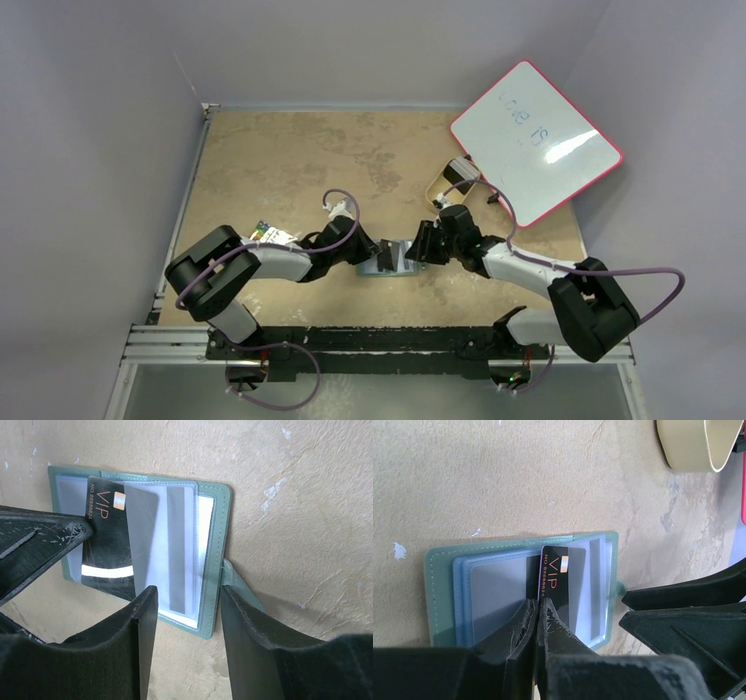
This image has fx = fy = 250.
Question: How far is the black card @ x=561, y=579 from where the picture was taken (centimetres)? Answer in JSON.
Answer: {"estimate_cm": 16.9}

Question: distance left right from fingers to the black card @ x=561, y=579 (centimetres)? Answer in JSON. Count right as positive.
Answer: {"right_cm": 1.4}

